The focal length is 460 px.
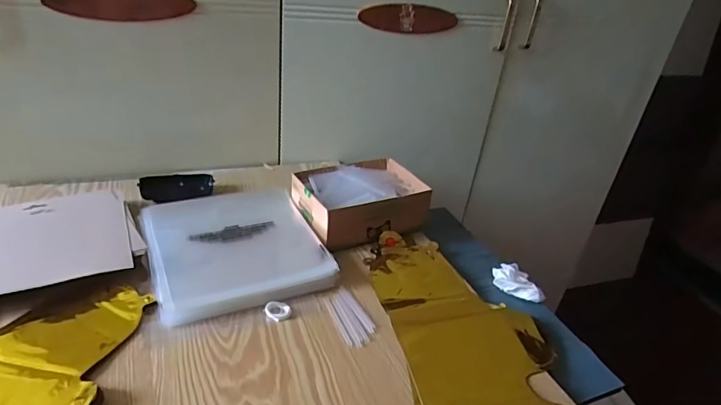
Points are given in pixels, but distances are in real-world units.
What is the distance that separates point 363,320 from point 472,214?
4.174ft

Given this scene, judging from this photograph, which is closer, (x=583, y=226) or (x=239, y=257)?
(x=239, y=257)

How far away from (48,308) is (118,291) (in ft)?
0.238

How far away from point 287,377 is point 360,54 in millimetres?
606

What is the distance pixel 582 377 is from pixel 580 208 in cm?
100.8

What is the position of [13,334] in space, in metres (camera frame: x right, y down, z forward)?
(-0.366, 0.140, 0.484)

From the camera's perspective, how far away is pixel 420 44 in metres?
0.886

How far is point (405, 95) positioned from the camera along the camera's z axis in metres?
0.937

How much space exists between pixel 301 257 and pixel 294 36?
16.29 inches

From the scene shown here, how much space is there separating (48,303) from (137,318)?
0.115 meters

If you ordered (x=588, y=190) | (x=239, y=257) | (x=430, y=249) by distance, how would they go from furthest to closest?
1. (x=588, y=190)
2. (x=430, y=249)
3. (x=239, y=257)

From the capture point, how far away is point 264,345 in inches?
20.15

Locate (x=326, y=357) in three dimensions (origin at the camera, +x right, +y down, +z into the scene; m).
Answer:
(-0.037, 0.171, 0.503)

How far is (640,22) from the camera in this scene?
1269mm

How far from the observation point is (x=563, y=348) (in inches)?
23.12

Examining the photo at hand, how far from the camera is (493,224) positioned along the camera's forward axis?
5.628 feet

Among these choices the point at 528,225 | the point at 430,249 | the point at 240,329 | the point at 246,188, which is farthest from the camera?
the point at 528,225

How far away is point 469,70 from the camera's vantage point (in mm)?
943

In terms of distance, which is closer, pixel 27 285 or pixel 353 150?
pixel 27 285

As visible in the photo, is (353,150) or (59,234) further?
(353,150)

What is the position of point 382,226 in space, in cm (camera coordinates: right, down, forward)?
(3.4, 3.7, 69.9)

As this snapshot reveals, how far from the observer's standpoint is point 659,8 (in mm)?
1249

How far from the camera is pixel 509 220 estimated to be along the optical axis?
1669mm
